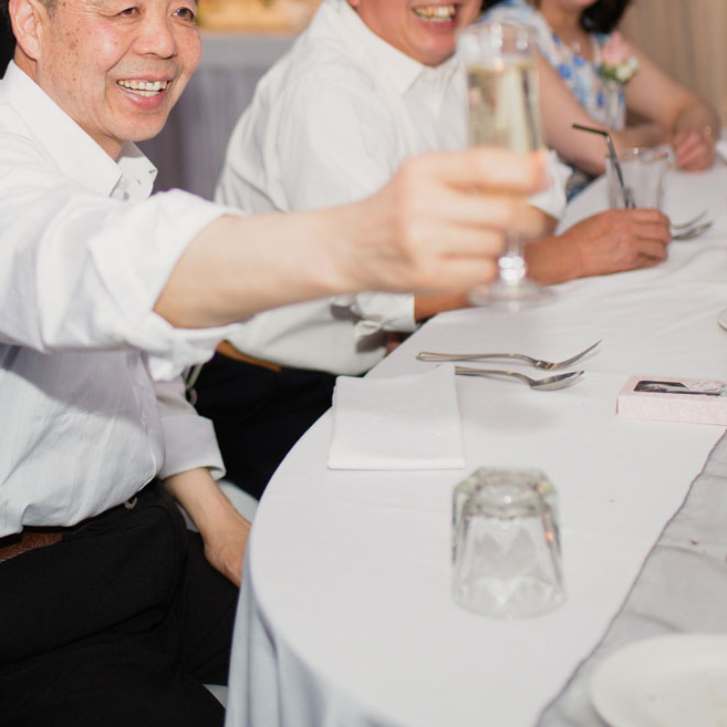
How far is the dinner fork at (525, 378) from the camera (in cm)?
143.9
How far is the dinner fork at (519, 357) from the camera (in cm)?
152.8
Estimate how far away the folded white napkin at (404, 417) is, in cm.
132.5
